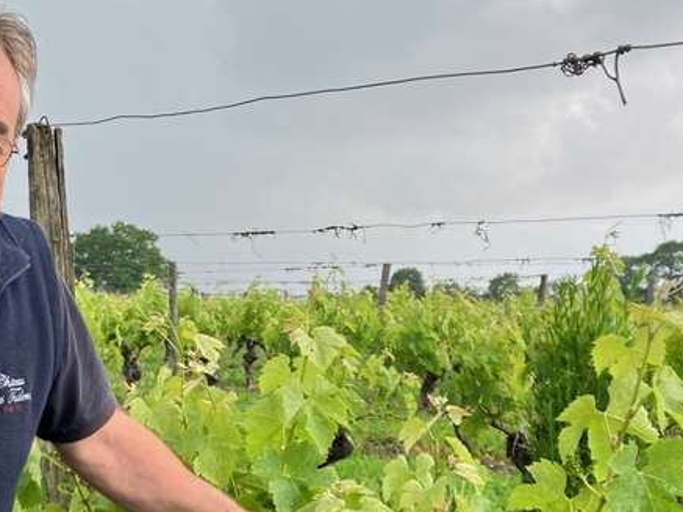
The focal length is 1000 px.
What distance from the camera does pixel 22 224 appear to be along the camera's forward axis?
2.56 m

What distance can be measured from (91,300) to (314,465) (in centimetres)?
976

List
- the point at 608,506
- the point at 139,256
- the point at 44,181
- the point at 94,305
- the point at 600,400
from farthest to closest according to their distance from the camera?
1. the point at 139,256
2. the point at 94,305
3. the point at 600,400
4. the point at 44,181
5. the point at 608,506

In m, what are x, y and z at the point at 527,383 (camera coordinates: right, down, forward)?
(1.31, 0.91, 7.21)

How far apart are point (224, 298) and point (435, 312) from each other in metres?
6.81

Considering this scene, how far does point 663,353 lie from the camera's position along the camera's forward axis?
2.01m

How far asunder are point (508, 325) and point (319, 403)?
608cm

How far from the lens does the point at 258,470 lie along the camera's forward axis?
2.22 m

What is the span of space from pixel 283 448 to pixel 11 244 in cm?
82

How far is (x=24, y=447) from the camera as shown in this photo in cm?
219

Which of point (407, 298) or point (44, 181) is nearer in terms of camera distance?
point (44, 181)

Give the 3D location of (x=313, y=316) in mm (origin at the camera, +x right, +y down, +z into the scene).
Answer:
(-332, 698, 11522)

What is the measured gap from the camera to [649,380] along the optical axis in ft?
7.90

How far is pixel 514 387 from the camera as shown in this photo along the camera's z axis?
707 cm

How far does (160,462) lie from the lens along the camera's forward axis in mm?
2359

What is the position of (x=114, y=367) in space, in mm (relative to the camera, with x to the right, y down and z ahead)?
(-2285, 1125, 9853)

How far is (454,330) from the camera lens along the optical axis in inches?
365

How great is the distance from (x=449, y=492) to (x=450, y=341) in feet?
23.3

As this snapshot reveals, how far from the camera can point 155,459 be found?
93.2 inches

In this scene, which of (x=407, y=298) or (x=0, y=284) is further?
(x=407, y=298)

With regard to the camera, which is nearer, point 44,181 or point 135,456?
point 135,456

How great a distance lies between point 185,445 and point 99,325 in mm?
8187

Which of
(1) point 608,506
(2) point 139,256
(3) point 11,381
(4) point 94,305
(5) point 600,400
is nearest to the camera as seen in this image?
(1) point 608,506
